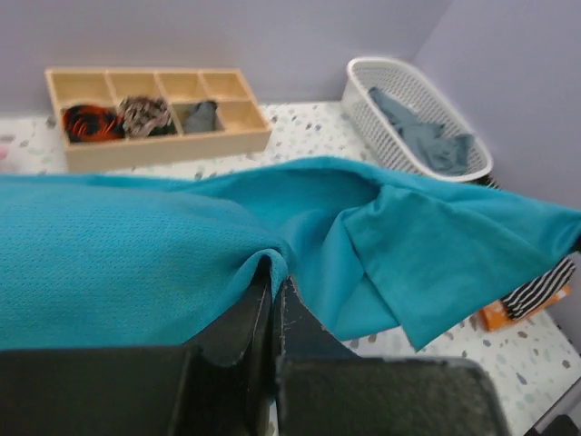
1. If someone assumed the tray at pixel (242, 132) was exactly as large as the cloth at pixel (201, 120), would they overestimate or underestimate the size of the tray at pixel (242, 132)?
Underestimate.
2. If a sorter got both items wrong, which would it have put in the 'small' bin: the cloth at pixel (201, 120) or the tray at pixel (242, 132)?
The tray.
